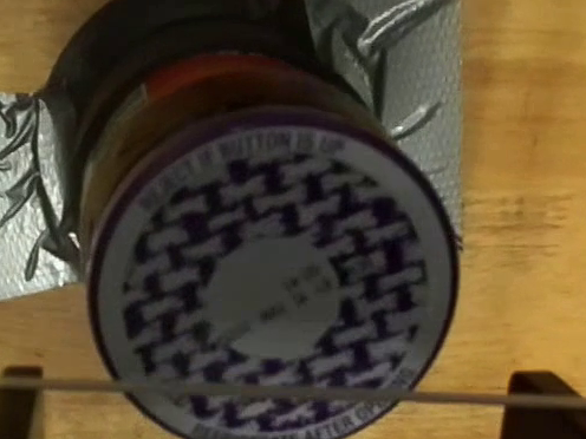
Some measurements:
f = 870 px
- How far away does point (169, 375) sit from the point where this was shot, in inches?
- 6 in
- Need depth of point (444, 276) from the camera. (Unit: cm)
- 17 cm
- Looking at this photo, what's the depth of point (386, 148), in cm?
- 16 cm
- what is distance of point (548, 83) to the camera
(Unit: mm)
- 301 mm
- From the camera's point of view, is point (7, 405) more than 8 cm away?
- yes
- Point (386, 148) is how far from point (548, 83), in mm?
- 160 mm
